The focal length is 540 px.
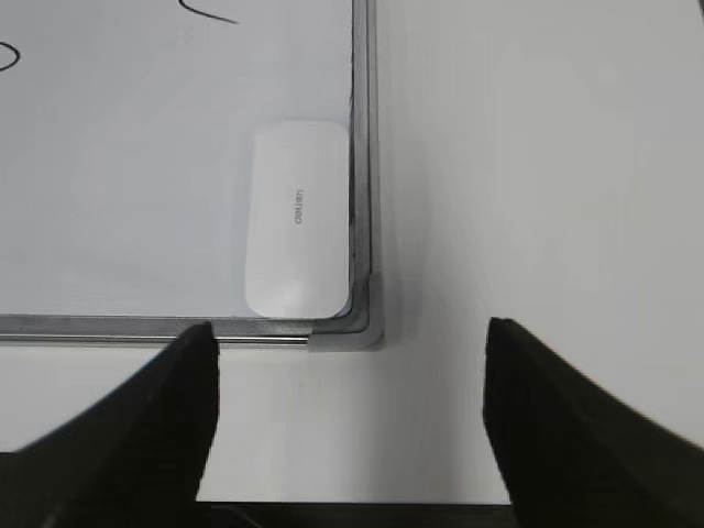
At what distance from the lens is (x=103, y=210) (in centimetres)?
36.6

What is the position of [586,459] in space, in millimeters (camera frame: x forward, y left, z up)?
(72, -31, -29)

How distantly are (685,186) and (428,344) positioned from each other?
21.6 centimetres

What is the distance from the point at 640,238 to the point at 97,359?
36.2cm

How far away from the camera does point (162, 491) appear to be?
8.9 centimetres

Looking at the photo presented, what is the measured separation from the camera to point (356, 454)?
1.055 feet

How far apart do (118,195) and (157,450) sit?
318 mm

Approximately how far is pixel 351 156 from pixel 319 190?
0.142 feet

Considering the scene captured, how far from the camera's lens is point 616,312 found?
0.351m

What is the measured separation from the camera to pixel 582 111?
40.1 centimetres

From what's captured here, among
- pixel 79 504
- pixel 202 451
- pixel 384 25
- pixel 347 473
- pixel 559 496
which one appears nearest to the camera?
pixel 79 504

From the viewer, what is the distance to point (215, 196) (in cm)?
37.0

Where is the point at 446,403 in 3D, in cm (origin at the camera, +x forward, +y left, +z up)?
(33.2, -5.6, -9.7)

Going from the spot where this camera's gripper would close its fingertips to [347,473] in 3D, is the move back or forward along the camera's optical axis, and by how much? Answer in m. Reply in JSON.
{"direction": "forward", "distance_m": 0.197}

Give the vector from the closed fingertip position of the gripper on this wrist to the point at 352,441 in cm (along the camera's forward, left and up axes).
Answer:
(20.3, 0.0, -9.3)

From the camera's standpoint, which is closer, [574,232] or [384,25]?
[574,232]

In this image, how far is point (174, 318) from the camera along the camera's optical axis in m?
0.340

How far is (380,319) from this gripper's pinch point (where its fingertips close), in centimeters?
21.3

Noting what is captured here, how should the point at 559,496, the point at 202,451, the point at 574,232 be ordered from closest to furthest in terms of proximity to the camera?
the point at 559,496
the point at 202,451
the point at 574,232

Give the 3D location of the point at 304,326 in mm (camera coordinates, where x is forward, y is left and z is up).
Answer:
(335, 31, -51)

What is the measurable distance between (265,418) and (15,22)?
1.169ft

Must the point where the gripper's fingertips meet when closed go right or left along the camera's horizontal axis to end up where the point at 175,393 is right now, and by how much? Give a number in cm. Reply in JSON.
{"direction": "left", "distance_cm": 3.0}

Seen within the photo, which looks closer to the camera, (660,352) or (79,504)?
(79,504)

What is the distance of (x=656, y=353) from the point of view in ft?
1.122

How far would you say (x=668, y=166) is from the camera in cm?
38.7

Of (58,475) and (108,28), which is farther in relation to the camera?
(108,28)

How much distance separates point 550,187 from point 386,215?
4.62 inches
